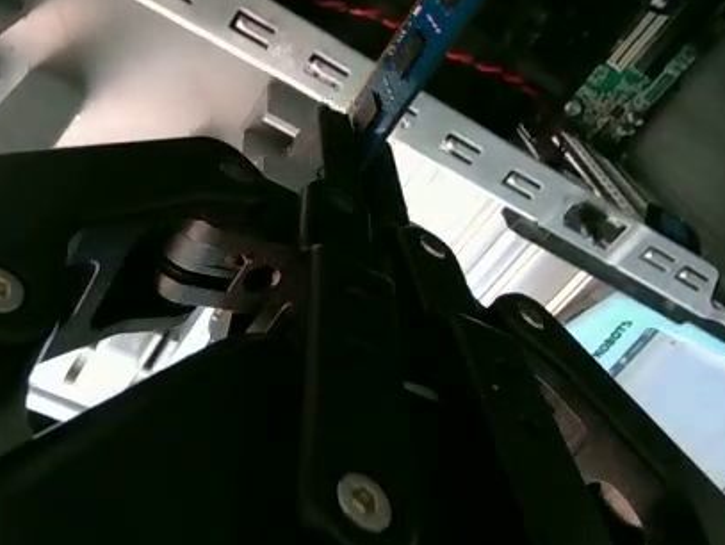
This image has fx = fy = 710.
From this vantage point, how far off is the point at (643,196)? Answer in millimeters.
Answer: 338mm from the camera.
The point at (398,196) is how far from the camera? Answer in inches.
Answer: About 5.7in from the camera.
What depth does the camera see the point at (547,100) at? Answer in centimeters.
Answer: About 21.0cm.
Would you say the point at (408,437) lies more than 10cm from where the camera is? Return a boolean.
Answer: False
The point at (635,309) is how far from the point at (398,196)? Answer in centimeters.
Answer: It's about 31.5cm.
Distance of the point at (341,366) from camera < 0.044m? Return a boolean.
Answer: False
